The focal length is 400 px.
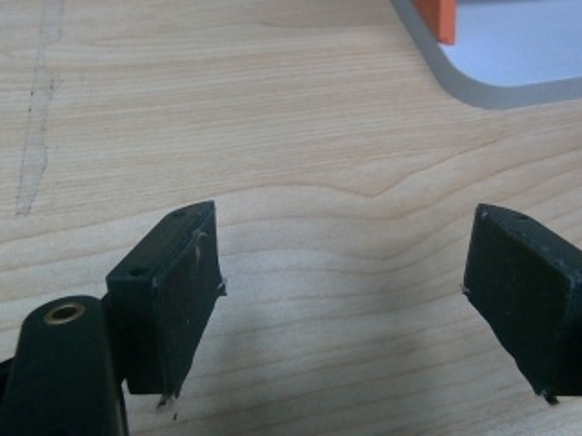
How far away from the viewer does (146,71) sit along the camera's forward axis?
0.18 m

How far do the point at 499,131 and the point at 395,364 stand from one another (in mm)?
105

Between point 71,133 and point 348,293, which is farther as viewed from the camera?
point 71,133

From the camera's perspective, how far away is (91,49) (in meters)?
0.18

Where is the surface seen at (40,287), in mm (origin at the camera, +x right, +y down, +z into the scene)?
(-77, 22, 125)

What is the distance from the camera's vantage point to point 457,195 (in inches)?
5.55

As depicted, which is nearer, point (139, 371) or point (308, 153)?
point (139, 371)

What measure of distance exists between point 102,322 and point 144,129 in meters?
0.11

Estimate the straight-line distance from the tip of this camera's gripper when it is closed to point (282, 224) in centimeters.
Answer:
2.9

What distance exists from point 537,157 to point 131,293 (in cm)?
15.3

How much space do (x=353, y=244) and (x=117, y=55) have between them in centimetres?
14.0

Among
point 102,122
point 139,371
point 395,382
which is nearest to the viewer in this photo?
point 139,371

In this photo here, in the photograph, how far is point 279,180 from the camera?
0.14m

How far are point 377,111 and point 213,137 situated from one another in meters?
0.07

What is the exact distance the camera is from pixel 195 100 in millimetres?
167

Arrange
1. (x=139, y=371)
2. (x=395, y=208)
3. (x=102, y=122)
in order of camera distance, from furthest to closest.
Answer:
(x=102, y=122)
(x=395, y=208)
(x=139, y=371)

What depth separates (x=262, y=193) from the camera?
0.468 ft

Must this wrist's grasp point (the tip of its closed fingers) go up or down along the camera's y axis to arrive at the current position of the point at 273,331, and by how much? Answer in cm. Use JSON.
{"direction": "down", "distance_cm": 2.6}

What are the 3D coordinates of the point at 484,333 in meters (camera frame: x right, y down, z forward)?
(0.058, 0.035, 0.115)

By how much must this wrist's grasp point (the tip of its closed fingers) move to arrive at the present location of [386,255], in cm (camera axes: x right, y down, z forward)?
(1.7, 0.5, 1.6)

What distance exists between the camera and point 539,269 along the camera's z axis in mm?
72

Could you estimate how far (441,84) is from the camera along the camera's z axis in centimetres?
17.1

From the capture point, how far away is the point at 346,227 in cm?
13.5

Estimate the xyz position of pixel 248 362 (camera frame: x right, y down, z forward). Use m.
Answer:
(-0.012, 0.041, 0.112)

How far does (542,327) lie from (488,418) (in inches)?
1.86

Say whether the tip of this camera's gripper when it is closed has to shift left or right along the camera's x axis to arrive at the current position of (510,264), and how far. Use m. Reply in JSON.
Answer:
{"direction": "right", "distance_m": 0.031}

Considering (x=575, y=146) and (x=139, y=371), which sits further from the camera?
(x=575, y=146)
